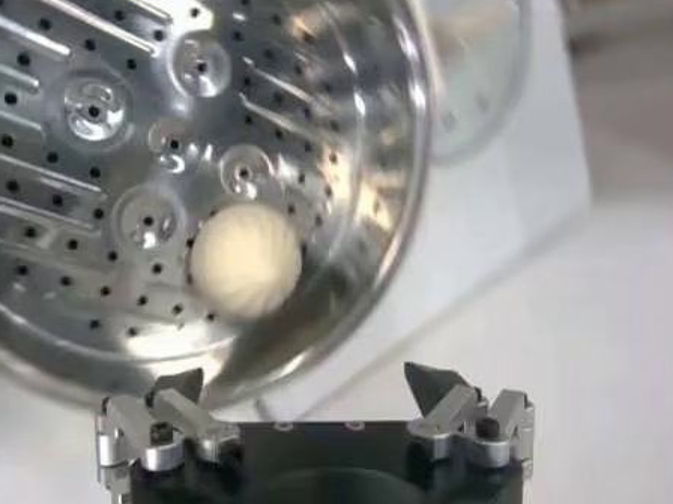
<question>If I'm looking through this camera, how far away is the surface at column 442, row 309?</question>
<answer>~65.1 centimeters</answer>
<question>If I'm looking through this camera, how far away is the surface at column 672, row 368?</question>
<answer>~46.2 centimeters</answer>
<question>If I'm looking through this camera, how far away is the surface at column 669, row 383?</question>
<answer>~45.0 centimeters</answer>
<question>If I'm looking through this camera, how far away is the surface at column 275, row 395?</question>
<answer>~54.4 centimeters</answer>
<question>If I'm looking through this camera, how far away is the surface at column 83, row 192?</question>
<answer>~28.4 centimeters</answer>
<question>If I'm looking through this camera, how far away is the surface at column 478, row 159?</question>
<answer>~64.0 centimeters</answer>
